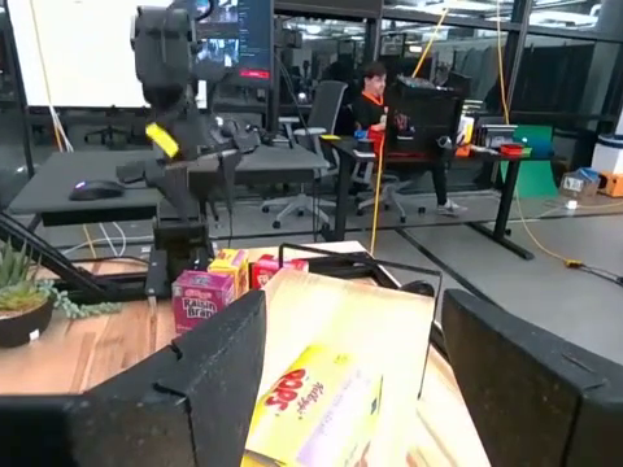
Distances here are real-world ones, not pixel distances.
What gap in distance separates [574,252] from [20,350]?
3.87m

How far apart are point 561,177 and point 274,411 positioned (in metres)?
5.60

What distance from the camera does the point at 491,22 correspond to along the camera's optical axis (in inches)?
154.51

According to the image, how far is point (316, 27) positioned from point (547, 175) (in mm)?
3049

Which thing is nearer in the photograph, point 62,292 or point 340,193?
point 62,292

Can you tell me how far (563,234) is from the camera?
3.84 metres

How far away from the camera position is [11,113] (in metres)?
3.38

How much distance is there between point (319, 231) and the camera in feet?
11.08

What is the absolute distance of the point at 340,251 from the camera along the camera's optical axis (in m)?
0.96

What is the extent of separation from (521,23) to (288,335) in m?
4.61

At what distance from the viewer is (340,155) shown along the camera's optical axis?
118.21 inches

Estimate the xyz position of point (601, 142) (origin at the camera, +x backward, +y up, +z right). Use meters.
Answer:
(-4.675, 1.038, 3.289)

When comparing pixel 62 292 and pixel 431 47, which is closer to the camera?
pixel 62 292

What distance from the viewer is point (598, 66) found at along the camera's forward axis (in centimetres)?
446.2

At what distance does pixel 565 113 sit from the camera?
4.57m

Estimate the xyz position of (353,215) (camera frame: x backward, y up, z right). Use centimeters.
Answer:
(-366.7, 15.2, 36.9)

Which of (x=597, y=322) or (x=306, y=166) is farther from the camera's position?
(x=597, y=322)

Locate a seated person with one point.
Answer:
(375, 96)
